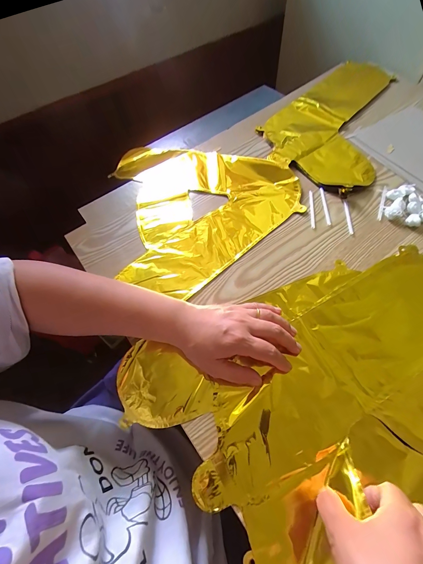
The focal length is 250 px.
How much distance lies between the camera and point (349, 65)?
656mm

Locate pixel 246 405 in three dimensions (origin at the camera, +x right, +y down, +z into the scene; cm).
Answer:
(4.0, 14.1, 29.0)

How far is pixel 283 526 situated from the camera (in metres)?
0.24

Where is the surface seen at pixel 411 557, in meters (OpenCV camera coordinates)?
(0.130, 0.178, 0.165)

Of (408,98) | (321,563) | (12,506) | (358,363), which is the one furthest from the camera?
(408,98)

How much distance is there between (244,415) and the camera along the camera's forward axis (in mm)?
285

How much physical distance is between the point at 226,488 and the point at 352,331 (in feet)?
0.75

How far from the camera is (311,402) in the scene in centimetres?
29.0

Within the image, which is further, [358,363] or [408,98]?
[408,98]

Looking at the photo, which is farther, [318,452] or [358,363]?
[358,363]

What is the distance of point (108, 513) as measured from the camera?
0.24 m

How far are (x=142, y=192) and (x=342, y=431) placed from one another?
47.1cm

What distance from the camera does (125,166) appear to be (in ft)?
1.79

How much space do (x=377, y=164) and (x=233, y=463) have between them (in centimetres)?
54.3

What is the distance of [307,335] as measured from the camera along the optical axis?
12.86 inches

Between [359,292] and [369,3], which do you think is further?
[369,3]

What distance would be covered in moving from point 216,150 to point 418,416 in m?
0.53

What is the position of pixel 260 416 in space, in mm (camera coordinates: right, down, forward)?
(55, 151, 284)

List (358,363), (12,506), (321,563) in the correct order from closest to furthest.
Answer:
(12,506)
(321,563)
(358,363)

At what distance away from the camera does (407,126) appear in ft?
1.73

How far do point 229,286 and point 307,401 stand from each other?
17.3 cm

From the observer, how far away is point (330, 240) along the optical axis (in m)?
0.40

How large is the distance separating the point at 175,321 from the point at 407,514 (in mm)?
247
